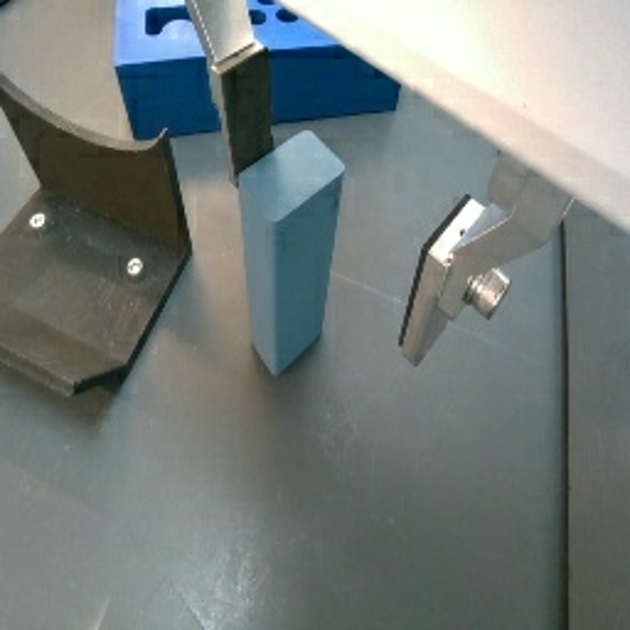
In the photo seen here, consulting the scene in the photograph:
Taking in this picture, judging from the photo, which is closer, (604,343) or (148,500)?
(148,500)

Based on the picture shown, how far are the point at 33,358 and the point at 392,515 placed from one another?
0.191m

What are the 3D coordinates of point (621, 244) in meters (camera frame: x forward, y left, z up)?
(0.251, -0.207, 0.035)

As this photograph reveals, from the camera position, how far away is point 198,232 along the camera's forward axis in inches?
10.81

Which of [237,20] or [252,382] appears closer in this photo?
[237,20]

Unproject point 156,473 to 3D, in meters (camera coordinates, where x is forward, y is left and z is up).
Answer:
(0.203, 0.081, -0.063)

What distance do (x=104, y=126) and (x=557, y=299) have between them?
0.366 meters

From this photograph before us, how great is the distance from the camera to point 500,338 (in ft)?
0.828

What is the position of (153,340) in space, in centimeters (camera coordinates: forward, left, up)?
(23.6, 9.5, -1.2)

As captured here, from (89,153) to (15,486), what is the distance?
14.5 centimetres

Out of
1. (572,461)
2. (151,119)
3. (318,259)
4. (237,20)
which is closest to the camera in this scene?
(237,20)

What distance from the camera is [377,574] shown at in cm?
19.0

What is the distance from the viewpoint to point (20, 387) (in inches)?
8.60

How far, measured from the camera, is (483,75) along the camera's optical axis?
65 mm

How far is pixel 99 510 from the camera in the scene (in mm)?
194

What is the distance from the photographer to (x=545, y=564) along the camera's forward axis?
0.196m

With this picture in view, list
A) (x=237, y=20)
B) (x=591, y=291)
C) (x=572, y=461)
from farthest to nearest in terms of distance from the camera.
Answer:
1. (x=591, y=291)
2. (x=572, y=461)
3. (x=237, y=20)

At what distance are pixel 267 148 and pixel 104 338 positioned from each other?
0.135 m

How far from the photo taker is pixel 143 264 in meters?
0.251

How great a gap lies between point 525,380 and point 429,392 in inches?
2.52

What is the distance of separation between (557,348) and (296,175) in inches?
7.98

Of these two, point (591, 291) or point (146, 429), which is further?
point (591, 291)

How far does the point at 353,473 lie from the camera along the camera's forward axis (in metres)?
0.210
